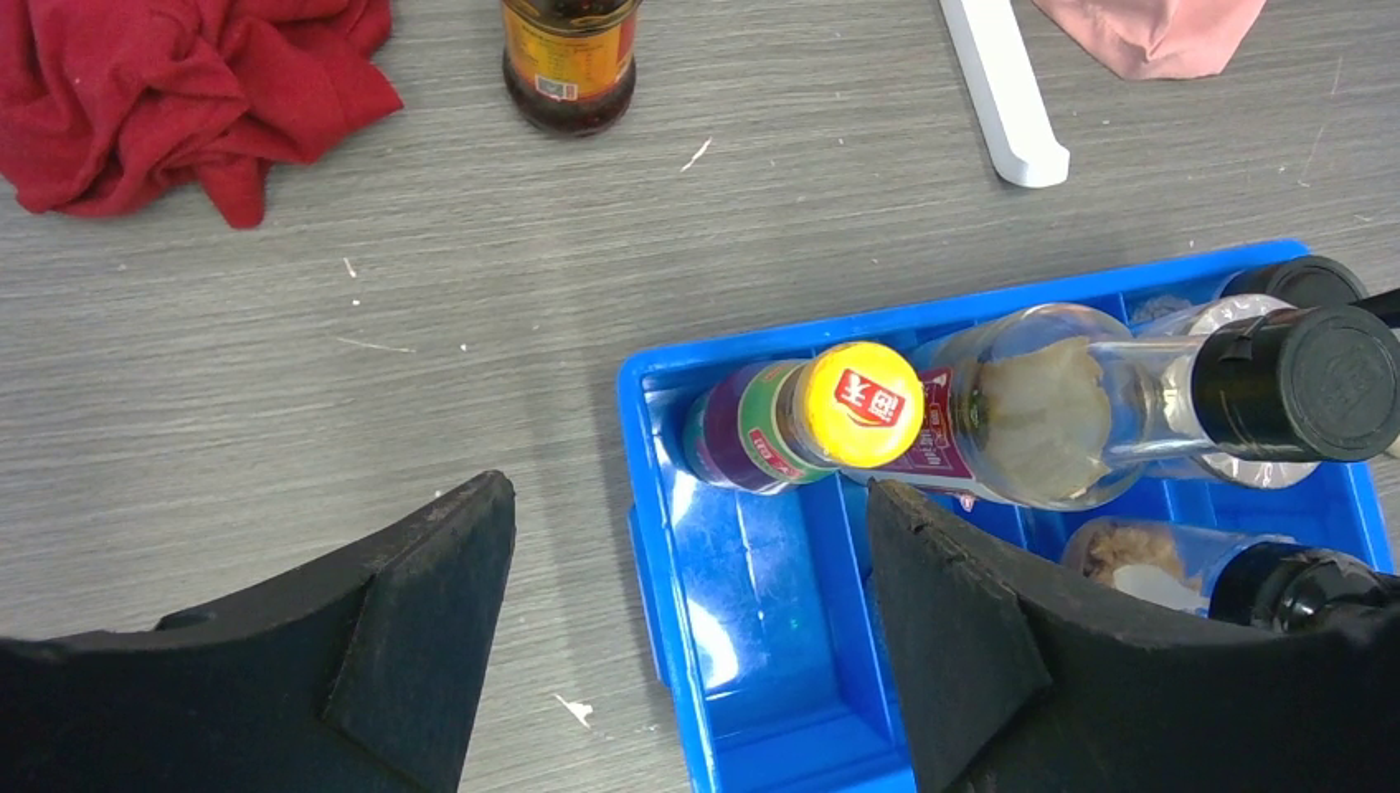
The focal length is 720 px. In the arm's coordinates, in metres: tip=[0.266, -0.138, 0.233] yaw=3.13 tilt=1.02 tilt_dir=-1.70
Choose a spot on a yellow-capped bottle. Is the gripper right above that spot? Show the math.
Yellow-capped bottle: at (794, 420)
Where the gripper would land: (629, 491)
Offset right in the picture ~ 0.036 m
Offset up in the picture ~ 0.018 m
Picture right, in the arm's axes = (cos(yaw), sin(yaw)) = (cos(3.13), sin(3.13)) = (-1.000, 0.012)
Picture up, in the arm's axes = (-sin(yaw), cos(yaw)) = (-0.012, -1.000)
Move = offset right * picture right + offset up * picture up = 0.036 * (-1.000, 0.012) + 0.018 * (-0.012, -1.000) = (-0.036, -0.018) m
Target = tip + move = (0.266, -0.138) + (-0.036, -0.018) = (0.230, -0.156) m
Length of the move = sqrt((-0.036)**2 + (-0.018)**2) = 0.040 m
Lined up (within 0.02 m)? 0.040 >= 0.02, so no
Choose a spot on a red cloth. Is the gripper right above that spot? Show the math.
Red cloth: at (162, 91)
Where the gripper would land: (629, 491)
Offset right in the picture ~ -0.190 m
Offset up in the picture ~ 0.159 m
Picture right, in the arm's axes = (cos(yaw), sin(yaw)) = (cos(3.13), sin(3.13)) = (-1.000, 0.012)
Picture up, in the arm's axes = (-sin(yaw), cos(yaw)) = (-0.012, -1.000)
Move = offset right * picture right + offset up * picture up = -0.190 * (-1.000, 0.012) + 0.159 * (-0.012, -1.000) = (0.188, -0.161) m
Target = tip + move = (0.266, -0.138) + (0.188, -0.161) = (0.454, -0.299) m
Length of the move = sqrt(0.188**2 + (-0.161)**2) = 0.248 m
Lined up (within 0.02 m)? 0.248 >= 0.02, so no
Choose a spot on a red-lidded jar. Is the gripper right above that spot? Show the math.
Red-lidded jar: at (570, 70)
Where the gripper would land: (629, 491)
Offset right in the picture ~ -0.028 m
Offset up in the picture ~ 0.180 m
Picture right, in the arm's axes = (cos(yaw), sin(yaw)) = (cos(3.13), sin(3.13)) = (-1.000, 0.012)
Picture up, in the arm's axes = (-sin(yaw), cos(yaw)) = (-0.012, -1.000)
Move = offset right * picture right + offset up * picture up = -0.028 * (-1.000, 0.012) + 0.180 * (-0.012, -1.000) = (0.026, -0.180) m
Target = tip + move = (0.266, -0.138) + (0.026, -0.180) = (0.292, -0.318) m
Length of the move = sqrt(0.026**2 + (-0.180)**2) = 0.182 m
Lined up (within 0.02 m)? 0.182 >= 0.02, so no
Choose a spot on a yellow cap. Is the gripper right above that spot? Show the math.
Yellow cap: at (857, 395)
Where the gripper would land: (629, 491)
Offset right in the picture ~ 0.047 m
Offset up in the picture ~ 0.024 m
Picture right, in the arm's axes = (cos(yaw), sin(yaw)) = (cos(3.13), sin(3.13)) = (-1.000, 0.012)
Picture up, in the arm's axes = (-sin(yaw), cos(yaw)) = (-0.012, -1.000)
Move = offset right * picture right + offset up * picture up = 0.047 * (-1.000, 0.012) + 0.024 * (-0.012, -1.000) = (-0.047, -0.023) m
Target = tip + move = (0.266, -0.138) + (-0.047, -0.023) = (0.219, -0.161) m
Length of the move = sqrt((-0.047)**2 + (-0.023)**2) = 0.052 m
Lined up (within 0.02 m)? 0.052 >= 0.02, so no
